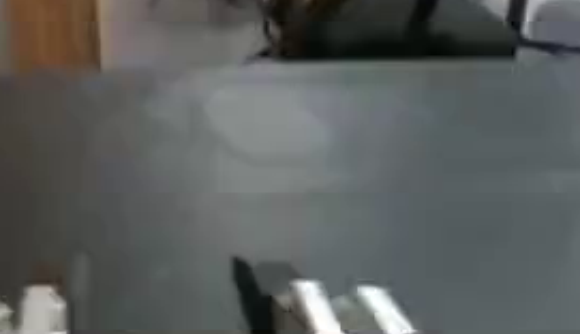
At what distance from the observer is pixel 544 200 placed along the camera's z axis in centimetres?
41.1

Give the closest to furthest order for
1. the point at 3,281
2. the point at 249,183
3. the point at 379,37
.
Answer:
the point at 3,281 → the point at 249,183 → the point at 379,37

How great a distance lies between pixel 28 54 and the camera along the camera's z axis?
1.051 m

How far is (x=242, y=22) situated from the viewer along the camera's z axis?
11.111 feet

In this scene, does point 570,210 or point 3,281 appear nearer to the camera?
point 3,281

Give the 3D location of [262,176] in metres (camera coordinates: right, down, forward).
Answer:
(-0.017, 0.005, 0.406)

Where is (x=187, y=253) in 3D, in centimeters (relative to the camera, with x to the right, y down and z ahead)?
(-4.9, 4.1, 33.8)

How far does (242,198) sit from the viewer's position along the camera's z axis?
0.385m

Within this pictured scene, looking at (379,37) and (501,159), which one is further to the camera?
(379,37)

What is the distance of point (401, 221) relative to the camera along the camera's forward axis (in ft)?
1.247

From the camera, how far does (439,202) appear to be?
15.72 inches

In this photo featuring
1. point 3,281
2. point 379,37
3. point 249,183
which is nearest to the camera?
point 3,281

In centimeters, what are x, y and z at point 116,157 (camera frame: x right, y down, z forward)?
(-10.2, -0.5, 40.7)

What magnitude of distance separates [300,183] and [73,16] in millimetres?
679

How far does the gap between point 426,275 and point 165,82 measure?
245 millimetres

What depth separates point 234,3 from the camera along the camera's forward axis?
11.986 feet

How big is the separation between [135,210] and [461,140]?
0.209 m

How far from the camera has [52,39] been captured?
1016mm

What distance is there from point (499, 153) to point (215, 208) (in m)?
0.179

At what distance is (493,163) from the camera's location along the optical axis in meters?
0.441

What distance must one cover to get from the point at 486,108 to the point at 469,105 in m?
0.010

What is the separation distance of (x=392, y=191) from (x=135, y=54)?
2736mm

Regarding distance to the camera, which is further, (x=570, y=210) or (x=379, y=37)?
(x=379, y=37)
